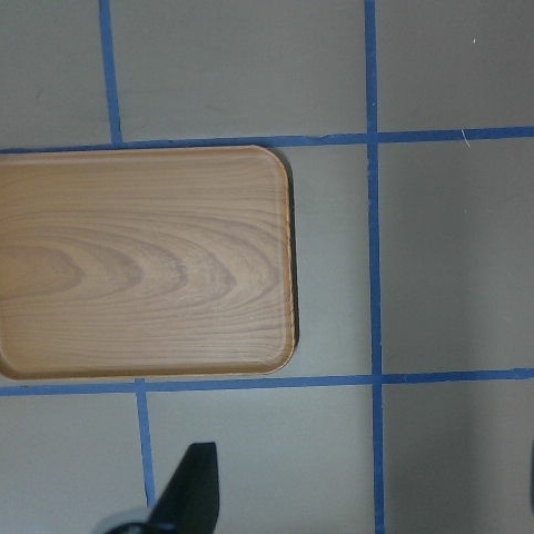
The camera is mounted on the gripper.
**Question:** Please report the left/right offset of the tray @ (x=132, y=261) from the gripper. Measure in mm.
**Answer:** Left: 207 mm

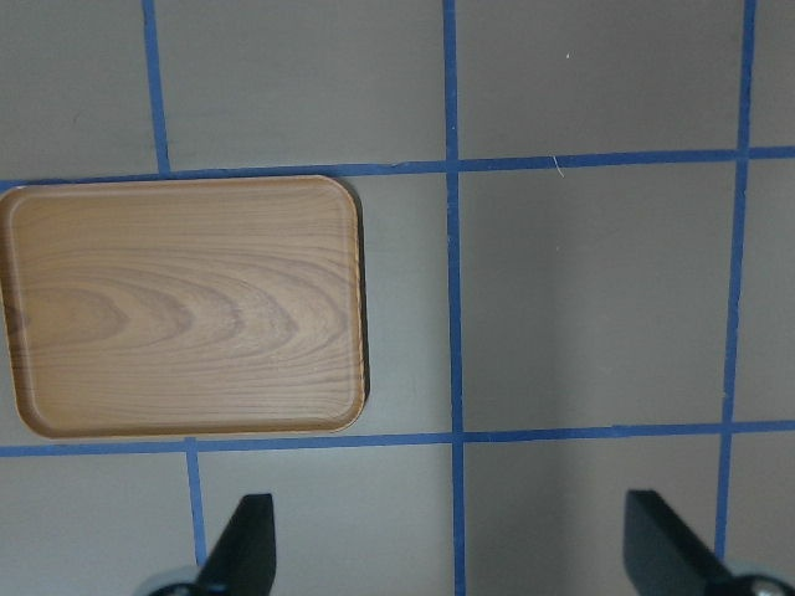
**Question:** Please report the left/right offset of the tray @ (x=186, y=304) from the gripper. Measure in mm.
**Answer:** Left: 199 mm

